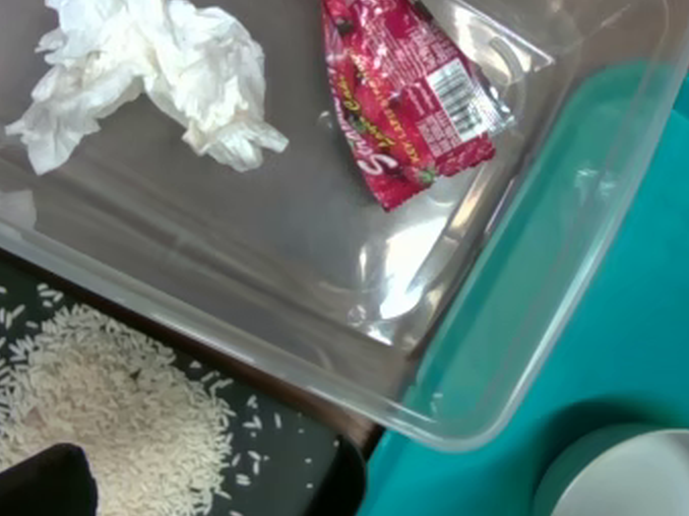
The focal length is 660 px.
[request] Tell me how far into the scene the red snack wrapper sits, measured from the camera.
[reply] Maybe 284 millimetres.
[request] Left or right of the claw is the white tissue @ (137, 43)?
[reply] It's left for the white tissue @ (137, 43).
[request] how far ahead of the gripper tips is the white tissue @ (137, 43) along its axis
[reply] Around 177 millimetres to go.
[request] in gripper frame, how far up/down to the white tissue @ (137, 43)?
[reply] The gripper should go 34 millimetres up.
